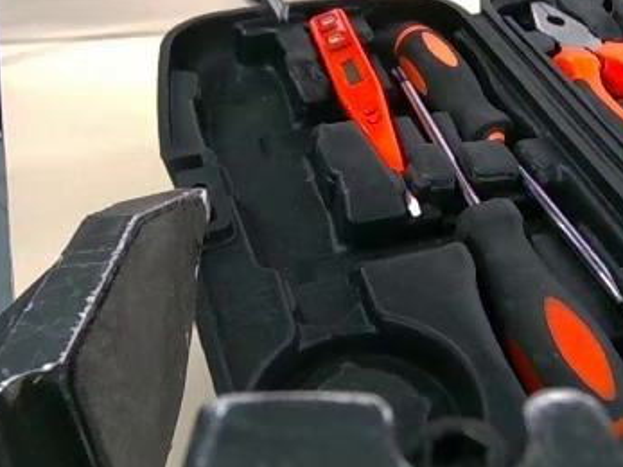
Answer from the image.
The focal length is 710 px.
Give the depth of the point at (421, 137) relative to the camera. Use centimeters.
From the lens, the point at (421, 137) is about 26.6 centimeters away.
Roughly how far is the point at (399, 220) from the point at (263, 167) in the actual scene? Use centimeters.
Measured point to point, the point at (399, 220) and the point at (263, 167) are 6.3 centimeters apart.
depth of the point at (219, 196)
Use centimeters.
Relative to the camera, the point at (219, 196) sits at a depth of 22.8 centimeters.
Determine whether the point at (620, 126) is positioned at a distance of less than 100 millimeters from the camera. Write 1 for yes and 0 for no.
0
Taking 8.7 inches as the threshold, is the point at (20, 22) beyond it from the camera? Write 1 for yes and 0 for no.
1
